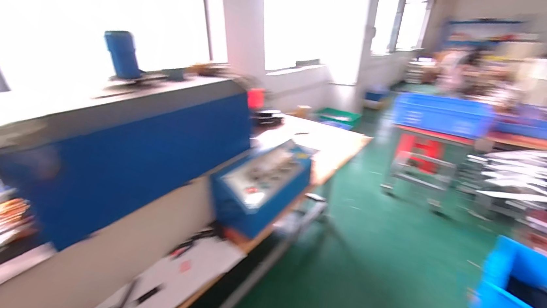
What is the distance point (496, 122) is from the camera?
6.434 feet

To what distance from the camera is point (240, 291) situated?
127.6 centimetres

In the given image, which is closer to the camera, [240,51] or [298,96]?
[240,51]

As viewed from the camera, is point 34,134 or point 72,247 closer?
point 34,134

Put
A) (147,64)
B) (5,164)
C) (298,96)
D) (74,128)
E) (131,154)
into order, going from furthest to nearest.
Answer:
(298,96), (147,64), (131,154), (74,128), (5,164)

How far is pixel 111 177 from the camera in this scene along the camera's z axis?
2.319 feet

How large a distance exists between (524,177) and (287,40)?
7.417 ft

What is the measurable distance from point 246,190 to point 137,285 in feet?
1.436

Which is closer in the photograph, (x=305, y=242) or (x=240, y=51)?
(x=305, y=242)

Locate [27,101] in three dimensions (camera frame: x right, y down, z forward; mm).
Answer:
(-744, -160, 713)

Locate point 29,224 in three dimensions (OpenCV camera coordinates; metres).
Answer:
(-0.626, 0.180, 0.603)

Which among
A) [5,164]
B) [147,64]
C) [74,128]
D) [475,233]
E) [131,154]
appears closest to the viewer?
[5,164]

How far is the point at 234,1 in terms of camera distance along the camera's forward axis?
5.852 ft

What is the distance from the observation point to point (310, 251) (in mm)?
1657

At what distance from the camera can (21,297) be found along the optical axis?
526 millimetres

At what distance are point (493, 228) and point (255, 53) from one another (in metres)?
2.383

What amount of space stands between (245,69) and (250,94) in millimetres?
535

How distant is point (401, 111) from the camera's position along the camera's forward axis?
220.8 centimetres

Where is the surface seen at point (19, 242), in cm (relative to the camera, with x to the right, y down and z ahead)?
(-63.6, 22.1, 58.9)

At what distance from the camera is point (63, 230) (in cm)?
66.1

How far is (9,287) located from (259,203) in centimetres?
64.3

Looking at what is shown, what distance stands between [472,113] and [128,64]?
2.211 meters

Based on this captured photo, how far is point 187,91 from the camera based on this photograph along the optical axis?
83.8 centimetres
